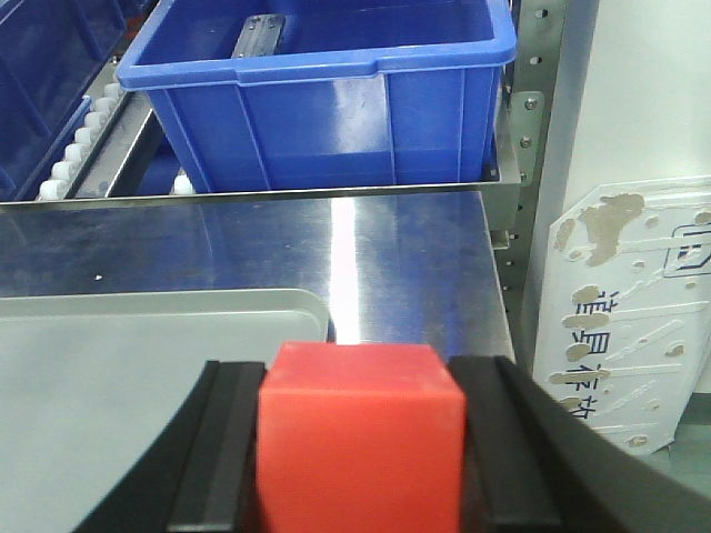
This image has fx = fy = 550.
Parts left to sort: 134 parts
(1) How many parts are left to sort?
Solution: 134 parts
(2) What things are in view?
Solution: Blue plastic bins, a red block, black gripper fingers, a grey tray, a metal rack with white rollers, and a worn white panel with dark printed characters.
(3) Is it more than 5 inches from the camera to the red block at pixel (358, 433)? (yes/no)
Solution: no
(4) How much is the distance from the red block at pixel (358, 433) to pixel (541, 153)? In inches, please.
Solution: approximately 30.1 inches
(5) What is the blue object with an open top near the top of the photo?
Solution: It is a plastic storage bin.
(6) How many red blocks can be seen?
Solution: There is one red block.
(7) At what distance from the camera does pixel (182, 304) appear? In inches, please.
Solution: approximately 17.4 inches
